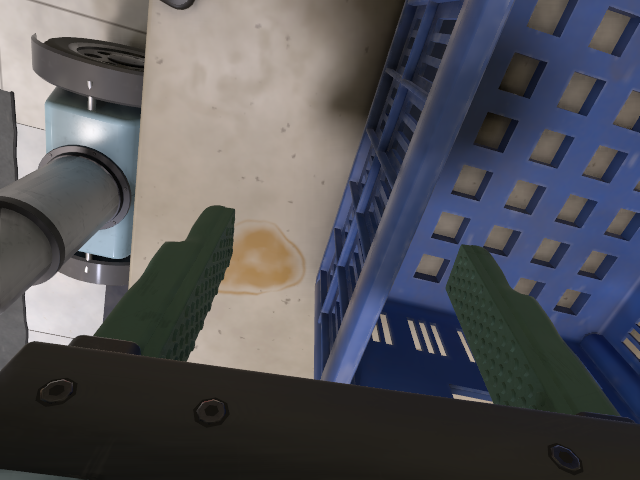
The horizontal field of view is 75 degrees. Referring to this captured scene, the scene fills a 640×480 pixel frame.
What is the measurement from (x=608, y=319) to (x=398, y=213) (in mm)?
345

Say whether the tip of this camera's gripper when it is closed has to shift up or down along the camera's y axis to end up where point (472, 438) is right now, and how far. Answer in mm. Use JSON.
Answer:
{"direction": "down", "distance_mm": 25}

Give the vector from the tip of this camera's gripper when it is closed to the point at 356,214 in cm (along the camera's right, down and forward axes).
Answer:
(1.5, -2.0, 11.8)

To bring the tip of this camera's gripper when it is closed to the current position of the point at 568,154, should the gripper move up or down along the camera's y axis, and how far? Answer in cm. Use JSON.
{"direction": "up", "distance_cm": 7.1}

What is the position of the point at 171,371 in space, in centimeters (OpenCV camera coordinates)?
(-2.2, 2.0, 6.2)

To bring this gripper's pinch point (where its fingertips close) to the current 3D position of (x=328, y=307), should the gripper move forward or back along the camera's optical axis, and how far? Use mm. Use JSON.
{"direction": "forward", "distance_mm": 156}

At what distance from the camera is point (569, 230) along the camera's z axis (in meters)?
0.36

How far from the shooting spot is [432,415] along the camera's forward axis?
6.2 centimetres

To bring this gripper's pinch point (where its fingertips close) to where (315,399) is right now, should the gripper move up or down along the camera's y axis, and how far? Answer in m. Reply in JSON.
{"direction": "down", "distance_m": 0.020}

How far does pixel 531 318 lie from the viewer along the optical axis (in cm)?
11.2

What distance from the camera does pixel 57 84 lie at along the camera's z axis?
32.89 inches

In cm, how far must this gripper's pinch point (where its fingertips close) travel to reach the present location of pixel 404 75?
13.1

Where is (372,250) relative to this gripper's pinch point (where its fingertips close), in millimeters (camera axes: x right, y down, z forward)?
(17, 2, 57)

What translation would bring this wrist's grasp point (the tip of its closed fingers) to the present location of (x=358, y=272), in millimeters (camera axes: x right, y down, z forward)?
(15, 17, 108)

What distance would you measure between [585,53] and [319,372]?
0.29 meters

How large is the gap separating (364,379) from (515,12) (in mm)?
272

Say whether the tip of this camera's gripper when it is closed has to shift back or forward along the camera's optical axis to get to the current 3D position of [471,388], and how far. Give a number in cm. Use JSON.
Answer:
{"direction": "forward", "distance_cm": 16.2}

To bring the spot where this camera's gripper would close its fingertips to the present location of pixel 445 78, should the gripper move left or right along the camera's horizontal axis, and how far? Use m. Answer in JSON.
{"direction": "right", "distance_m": 0.040}

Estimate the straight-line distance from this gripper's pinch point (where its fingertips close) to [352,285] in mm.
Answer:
117

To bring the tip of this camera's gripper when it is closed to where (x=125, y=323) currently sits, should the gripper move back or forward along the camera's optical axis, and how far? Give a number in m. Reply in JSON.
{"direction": "back", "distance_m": 0.066}
